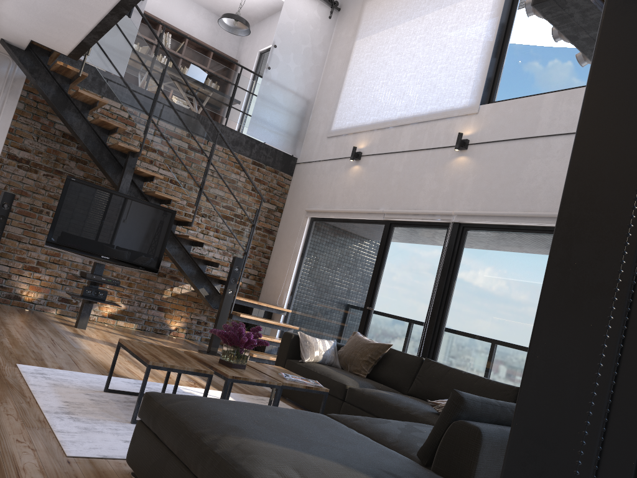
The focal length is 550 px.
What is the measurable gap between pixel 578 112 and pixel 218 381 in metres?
3.95

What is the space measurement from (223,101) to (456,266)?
163 inches

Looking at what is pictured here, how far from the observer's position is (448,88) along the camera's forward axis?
6.12 metres

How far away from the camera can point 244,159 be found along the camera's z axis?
7809mm

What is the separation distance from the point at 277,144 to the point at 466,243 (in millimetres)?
3613

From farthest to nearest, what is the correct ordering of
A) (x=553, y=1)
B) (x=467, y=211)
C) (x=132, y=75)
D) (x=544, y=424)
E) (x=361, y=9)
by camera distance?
(x=361, y=9)
(x=132, y=75)
(x=467, y=211)
(x=553, y=1)
(x=544, y=424)

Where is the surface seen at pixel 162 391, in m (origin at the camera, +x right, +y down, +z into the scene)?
(-1.07, 0.98, 3.76)

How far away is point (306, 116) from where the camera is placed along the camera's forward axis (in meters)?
8.28

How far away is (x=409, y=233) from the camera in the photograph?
6127mm

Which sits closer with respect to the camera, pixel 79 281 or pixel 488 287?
pixel 488 287

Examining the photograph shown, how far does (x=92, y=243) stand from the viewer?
5801 mm

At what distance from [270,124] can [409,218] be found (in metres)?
2.92

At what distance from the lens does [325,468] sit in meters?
1.85

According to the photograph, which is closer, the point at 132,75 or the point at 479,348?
the point at 479,348

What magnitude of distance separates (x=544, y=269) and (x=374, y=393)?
185 centimetres

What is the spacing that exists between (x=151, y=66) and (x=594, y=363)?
20.3 feet

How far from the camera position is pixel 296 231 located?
7.80 m

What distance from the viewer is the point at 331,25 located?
8.44 meters

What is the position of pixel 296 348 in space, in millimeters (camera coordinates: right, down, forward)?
(-205, 939, 5113)

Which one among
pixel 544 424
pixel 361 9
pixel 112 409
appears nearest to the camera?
pixel 544 424

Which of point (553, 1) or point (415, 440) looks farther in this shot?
point (415, 440)

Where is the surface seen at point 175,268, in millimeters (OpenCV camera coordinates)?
(-1896, 280, 7327)

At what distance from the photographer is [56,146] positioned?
640 centimetres
